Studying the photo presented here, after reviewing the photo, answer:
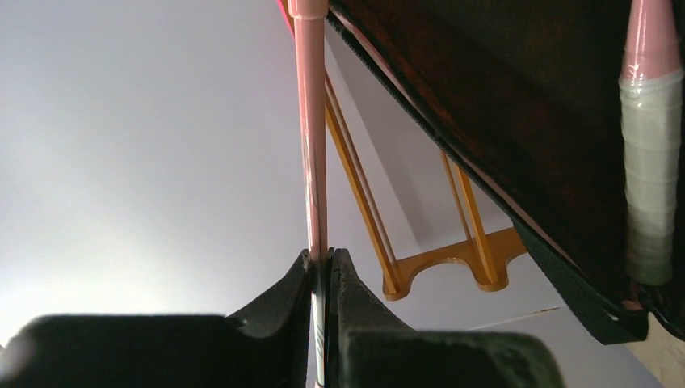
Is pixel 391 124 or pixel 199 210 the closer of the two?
pixel 391 124

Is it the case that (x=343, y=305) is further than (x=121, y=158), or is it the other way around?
(x=121, y=158)

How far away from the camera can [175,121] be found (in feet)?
1.928

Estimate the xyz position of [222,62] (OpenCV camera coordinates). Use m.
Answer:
(-0.201, -0.216, 0.553)

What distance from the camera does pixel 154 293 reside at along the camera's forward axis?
0.704 meters

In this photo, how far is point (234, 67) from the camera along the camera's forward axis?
0.554 m

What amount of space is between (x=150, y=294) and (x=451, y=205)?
621mm

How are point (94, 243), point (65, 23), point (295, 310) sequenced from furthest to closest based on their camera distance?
1. point (94, 243)
2. point (65, 23)
3. point (295, 310)

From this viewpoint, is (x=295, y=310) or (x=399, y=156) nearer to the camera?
(x=295, y=310)

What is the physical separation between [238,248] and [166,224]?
142mm

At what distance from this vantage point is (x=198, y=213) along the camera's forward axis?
0.641 meters

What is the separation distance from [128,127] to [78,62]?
0.122 meters

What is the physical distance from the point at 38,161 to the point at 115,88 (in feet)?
0.701

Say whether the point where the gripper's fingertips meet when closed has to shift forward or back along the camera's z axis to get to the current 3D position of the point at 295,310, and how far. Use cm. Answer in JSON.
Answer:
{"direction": "back", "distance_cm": 6.0}

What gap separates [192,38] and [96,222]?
39.8 cm

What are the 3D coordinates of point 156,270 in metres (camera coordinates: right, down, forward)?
(-0.381, 0.145, 0.686)

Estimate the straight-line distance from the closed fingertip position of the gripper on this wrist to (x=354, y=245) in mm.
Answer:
502

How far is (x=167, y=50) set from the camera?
55.2 cm

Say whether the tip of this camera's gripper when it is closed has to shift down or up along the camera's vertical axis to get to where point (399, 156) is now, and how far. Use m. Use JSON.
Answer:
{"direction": "up", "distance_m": 0.092}

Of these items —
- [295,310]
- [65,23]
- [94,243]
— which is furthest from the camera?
[94,243]

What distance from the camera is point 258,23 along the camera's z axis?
535mm

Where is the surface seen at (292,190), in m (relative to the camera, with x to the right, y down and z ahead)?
(-0.099, -0.012, 0.615)

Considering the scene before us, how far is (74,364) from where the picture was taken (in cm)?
3.1

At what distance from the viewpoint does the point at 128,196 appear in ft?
2.092

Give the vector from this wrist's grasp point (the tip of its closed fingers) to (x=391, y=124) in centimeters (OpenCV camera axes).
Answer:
(7.8, -14.1, 40.9)

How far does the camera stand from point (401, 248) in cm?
62.4

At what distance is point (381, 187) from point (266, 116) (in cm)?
22.6
